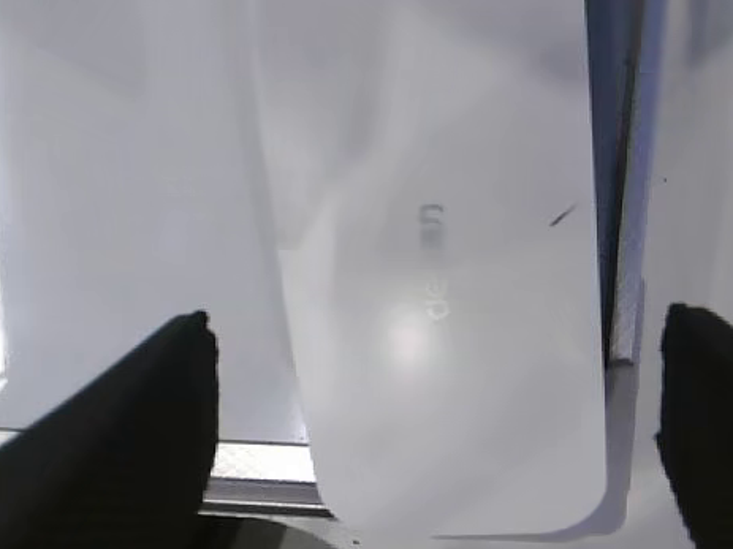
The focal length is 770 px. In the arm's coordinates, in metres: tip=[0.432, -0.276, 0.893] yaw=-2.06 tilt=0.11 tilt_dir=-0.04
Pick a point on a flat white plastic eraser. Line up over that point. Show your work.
Flat white plastic eraser: at (431, 209)
Going straight down, the gripper lands at: (440, 262)
Error right in the picture ≈ -0.003 m
Error up in the picture ≈ 0.011 m
Picture right, in the arm's axes = (cos(yaw), sin(yaw)) = (cos(-2.06), sin(-2.06)) = (-0.470, -0.883)
Picture up, in the arm's axes = (-sin(yaw), cos(yaw)) = (0.883, -0.470)
Move = error right · picture right + error up · picture up = -0.003 · (-0.470, -0.883) + 0.011 · (0.883, -0.470) = (0.011, -0.003) m
Goal = tip + move = (0.432, -0.276) + (0.011, -0.003) = (0.443, -0.279) m
Distance to move = √(0.011² + (-0.003)²) = 0.011 m
Lined up to begin with (within 0.02 m)? 0.011 < 0.02, so yes
